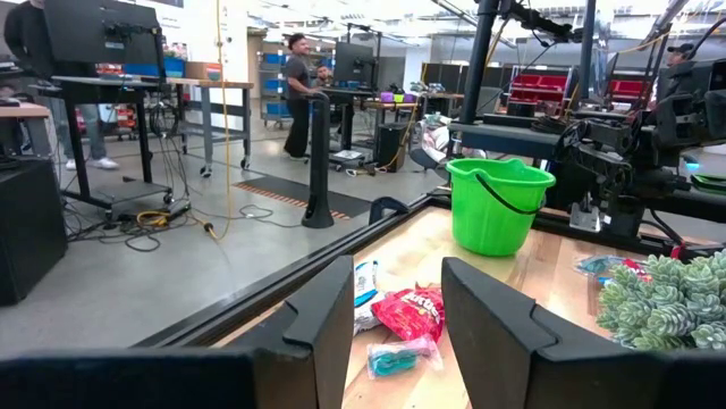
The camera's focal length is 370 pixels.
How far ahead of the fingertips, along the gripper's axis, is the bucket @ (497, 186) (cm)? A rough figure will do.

Roughly 40 centimeters.

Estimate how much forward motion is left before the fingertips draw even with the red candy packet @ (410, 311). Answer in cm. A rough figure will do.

Around 23 centimeters to go.

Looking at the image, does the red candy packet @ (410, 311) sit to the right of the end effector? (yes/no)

Yes

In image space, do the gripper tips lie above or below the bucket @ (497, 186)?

The gripper tips appear below the bucket @ (497, 186) in the 2D image.

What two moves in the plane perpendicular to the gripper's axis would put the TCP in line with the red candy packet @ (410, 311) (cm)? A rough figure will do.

You'd move 3 centimeters to the right and 18 centimeters down.

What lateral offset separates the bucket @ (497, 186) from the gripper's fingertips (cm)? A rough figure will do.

Maybe 17 centimeters to the right.

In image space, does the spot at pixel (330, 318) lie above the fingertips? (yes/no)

No.

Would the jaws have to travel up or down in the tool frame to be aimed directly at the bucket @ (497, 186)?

In the gripper's own frame, the vertical direction toward the bucket @ (497, 186) is down.

